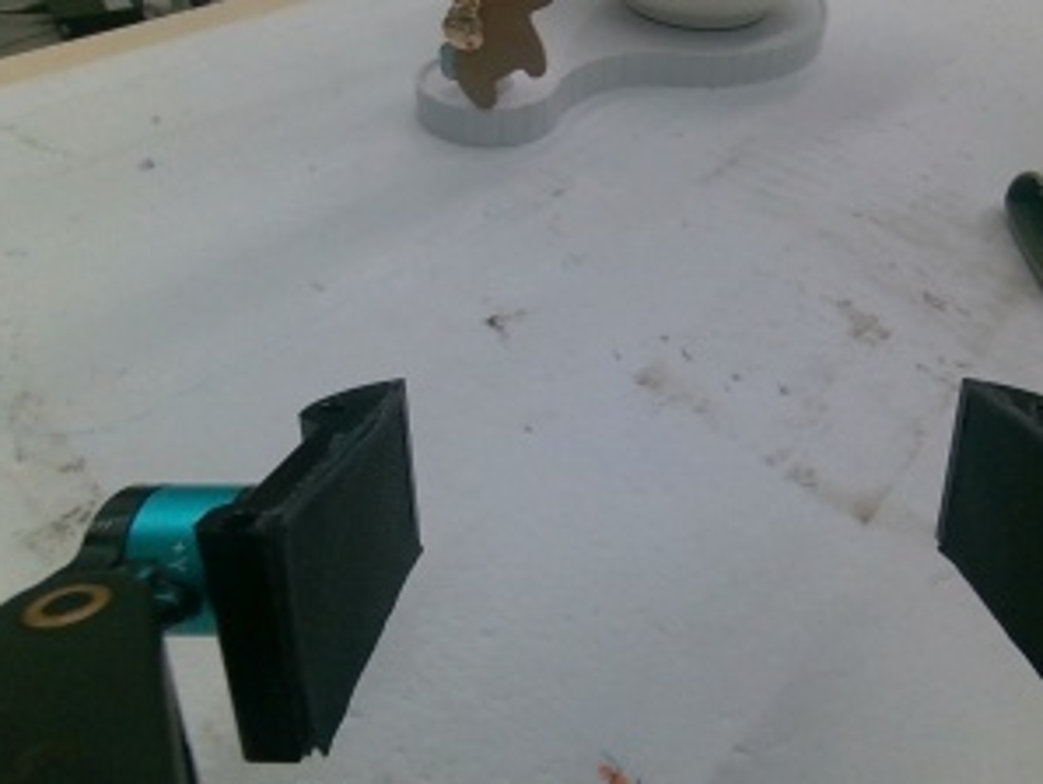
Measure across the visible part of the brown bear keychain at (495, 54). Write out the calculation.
Physical size ≈ 3.8 cm
Endpoints: (442, 54), (544, 54)
Apparent size = 544 - 442 = 102 px
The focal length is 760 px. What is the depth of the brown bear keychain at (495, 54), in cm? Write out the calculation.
Depth = focal length × physical size / apparent size = 760 × 3.8 / 102 = 28.3 cm
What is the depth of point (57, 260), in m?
0.236
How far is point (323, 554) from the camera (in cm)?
7.7
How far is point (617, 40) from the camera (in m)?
0.345
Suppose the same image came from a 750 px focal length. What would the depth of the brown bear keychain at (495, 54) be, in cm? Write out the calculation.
Depth = focal length × physical size / apparent size = 750 × 3.8 / 102 = 27.9 cm
